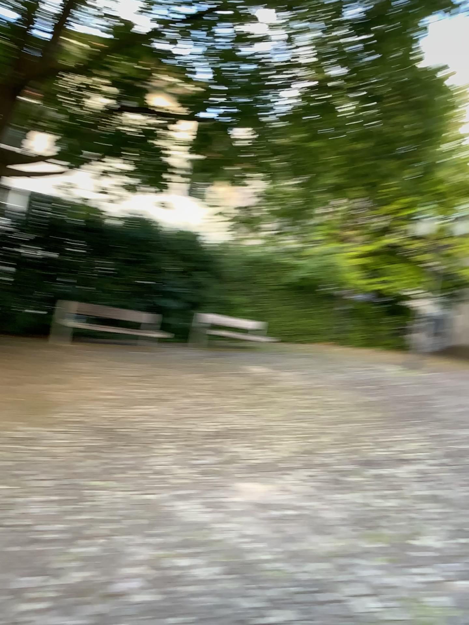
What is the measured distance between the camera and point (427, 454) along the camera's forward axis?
4777 millimetres

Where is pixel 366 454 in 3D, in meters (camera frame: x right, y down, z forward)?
(1.17, 1.31, 4.56)

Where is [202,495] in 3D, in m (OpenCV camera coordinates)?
(-0.19, 1.20, 3.26)

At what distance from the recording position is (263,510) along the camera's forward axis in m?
3.17

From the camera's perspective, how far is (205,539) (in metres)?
2.69

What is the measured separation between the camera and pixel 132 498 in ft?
10.1

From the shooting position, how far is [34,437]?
4.02m

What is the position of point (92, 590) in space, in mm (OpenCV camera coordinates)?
(-578, 1172, 2129)

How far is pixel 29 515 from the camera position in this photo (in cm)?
273

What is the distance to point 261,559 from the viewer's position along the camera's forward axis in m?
2.57

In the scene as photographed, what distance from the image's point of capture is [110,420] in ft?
15.3

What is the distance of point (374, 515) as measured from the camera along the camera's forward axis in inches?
130

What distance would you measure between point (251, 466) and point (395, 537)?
1.23 m

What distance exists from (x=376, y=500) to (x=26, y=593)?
7.76 ft
